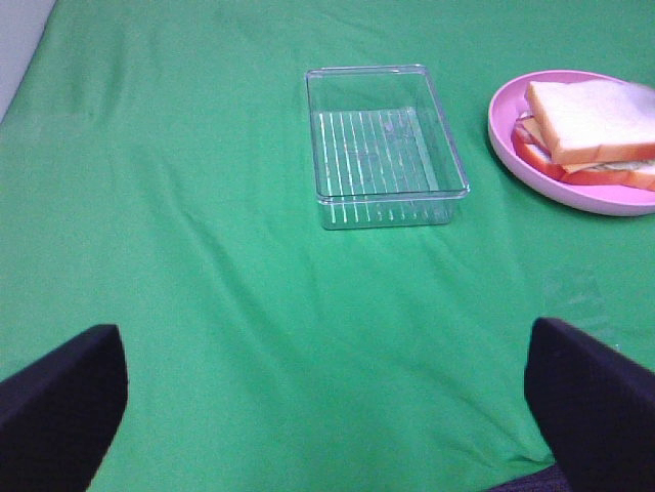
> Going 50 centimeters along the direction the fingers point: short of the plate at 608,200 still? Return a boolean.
False
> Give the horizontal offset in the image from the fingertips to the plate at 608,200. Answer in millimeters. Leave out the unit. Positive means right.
256
